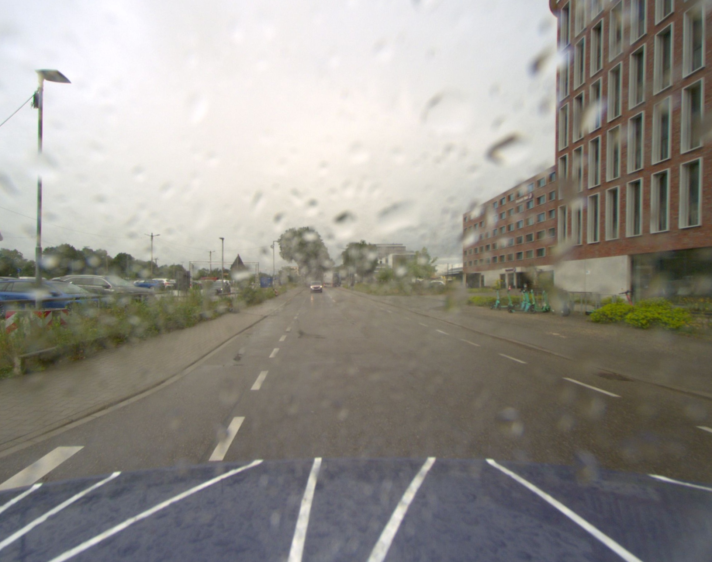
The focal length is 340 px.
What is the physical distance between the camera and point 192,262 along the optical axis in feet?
107

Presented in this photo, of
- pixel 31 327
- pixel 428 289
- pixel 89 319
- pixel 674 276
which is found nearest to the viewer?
pixel 31 327

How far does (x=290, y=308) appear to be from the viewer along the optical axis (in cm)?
2233

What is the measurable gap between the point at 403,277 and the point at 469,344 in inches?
1998

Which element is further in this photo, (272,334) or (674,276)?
(674,276)

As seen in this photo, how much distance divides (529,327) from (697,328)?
14.9ft

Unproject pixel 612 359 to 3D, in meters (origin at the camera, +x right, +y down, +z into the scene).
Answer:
(6.12, 1.93, 8.90)

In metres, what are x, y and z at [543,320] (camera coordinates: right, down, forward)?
(8.61, 1.91, 16.88)

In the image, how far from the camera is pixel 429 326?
15113 millimetres

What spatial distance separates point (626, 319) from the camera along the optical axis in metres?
13.4

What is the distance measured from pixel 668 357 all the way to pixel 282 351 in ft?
30.6

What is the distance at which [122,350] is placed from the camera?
715 centimetres

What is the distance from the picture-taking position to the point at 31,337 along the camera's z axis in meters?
6.54

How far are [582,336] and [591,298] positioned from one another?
1259cm

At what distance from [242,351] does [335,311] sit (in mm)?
13766

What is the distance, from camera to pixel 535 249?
6429 cm

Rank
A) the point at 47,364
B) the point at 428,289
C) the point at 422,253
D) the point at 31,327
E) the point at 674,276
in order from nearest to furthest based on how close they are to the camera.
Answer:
the point at 47,364 → the point at 31,327 → the point at 674,276 → the point at 422,253 → the point at 428,289

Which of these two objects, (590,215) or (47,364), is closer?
(47,364)

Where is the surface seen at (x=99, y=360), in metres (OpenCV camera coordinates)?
(-5.34, 1.66, 6.32)

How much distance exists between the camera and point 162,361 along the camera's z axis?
6.69 m

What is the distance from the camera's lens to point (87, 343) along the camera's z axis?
6.10 metres

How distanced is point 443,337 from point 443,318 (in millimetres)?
6182
